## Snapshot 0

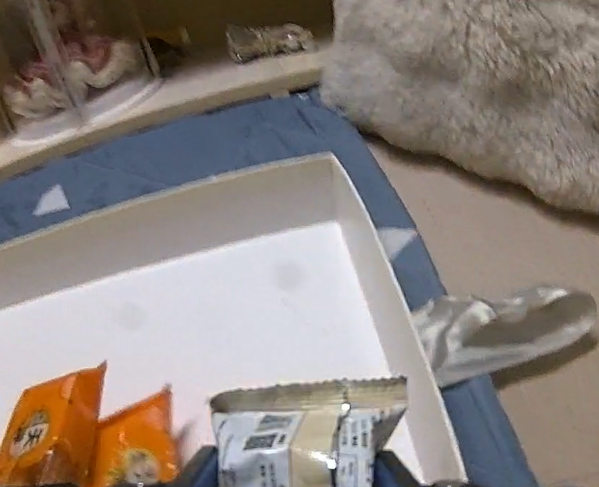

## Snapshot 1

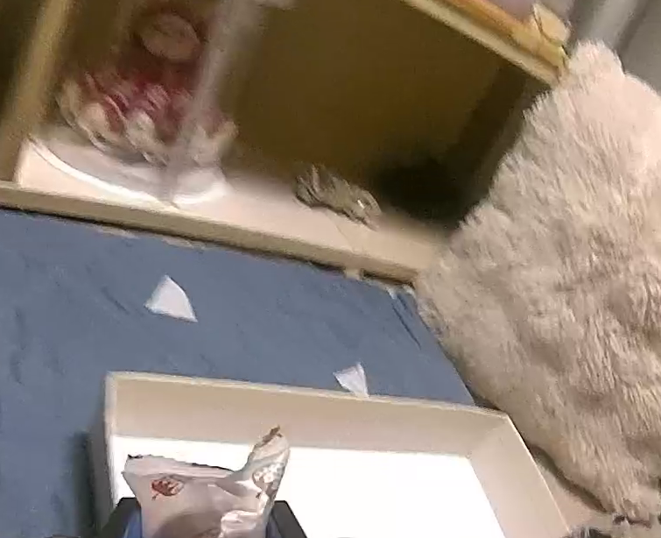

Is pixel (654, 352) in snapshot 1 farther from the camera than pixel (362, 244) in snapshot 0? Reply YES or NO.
YES
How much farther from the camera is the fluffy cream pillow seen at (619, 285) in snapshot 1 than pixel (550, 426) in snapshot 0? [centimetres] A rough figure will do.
31
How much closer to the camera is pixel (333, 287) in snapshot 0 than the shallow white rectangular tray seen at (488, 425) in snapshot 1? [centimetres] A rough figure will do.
18
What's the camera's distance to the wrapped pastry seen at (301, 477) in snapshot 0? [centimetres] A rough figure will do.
12
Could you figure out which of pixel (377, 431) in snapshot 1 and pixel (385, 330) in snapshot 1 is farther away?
pixel (385, 330) in snapshot 1
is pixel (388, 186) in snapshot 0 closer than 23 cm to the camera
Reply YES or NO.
NO
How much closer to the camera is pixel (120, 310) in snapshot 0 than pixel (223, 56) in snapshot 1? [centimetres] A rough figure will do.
18
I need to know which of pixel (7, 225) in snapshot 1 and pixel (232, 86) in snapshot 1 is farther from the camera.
pixel (232, 86) in snapshot 1
